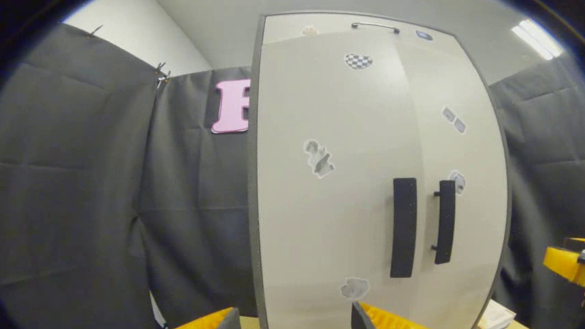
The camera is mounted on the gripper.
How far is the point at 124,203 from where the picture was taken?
approx. 29.7 inches
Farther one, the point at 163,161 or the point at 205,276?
the point at 163,161
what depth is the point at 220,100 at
approx. 41.1 inches
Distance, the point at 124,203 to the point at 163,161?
approx. 11.8 inches
